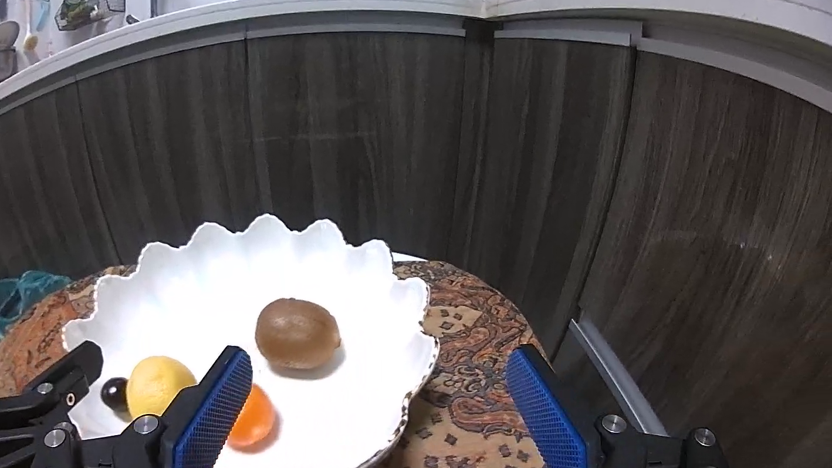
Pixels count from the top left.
Edge to edge, the kiwi spans 6.3 cm.
Taking depth into account, the small orange at (255, 417) and the kiwi at (298, 333) are 6.9 cm apart.
Of the patterned cloth and the lemon, the lower depth value goes to the lemon.
The 3D distance between the lemon at (156, 384) and the dark plum at (114, 393) comes to 4.9 cm.
Of the white scalloped bowl and the kiwi, the more remote from the camera is the white scalloped bowl.
The camera's distance to the small orange comes out to 19.6 cm.
